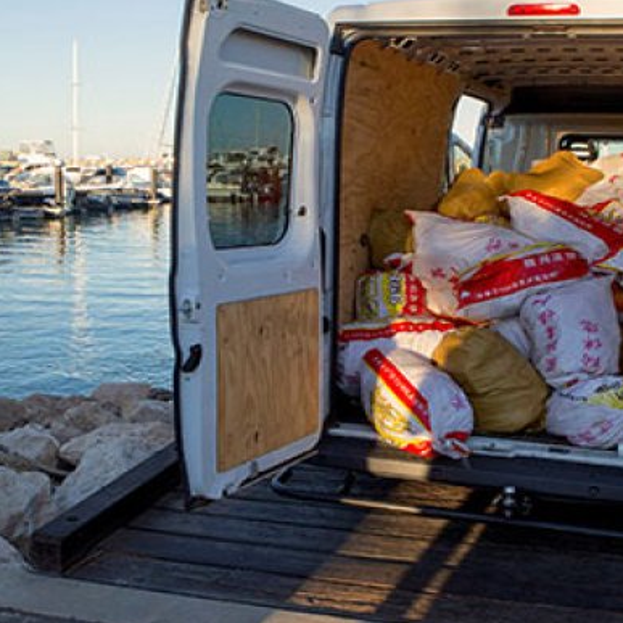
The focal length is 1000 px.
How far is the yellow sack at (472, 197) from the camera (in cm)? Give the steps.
Opposite edges: (440, 200), (499, 200)
True span ≈ 31.0 cm
Span in the image = 499 - 440 = 59 px
Distance = focal length × true span / span in the image = 1000 × 31.0 / 59 = 525.4 cm
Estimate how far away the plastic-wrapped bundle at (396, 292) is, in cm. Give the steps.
Opposite edges: (356, 297), (425, 297)
True span ≈ 33.0 cm
Span in the image = 425 - 356 = 69 px
Distance = focal length × true span / span in the image = 1000 × 33.0 / 69 = 478.3 cm
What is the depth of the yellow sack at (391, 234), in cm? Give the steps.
Opposite edges: (382, 208), (382, 267)
True span ≈ 29.9 cm
Span in the image = 267 - 208 = 59 px
Distance = focal length × true span / span in the image = 1000 × 29.9 / 59 = 506.8 cm
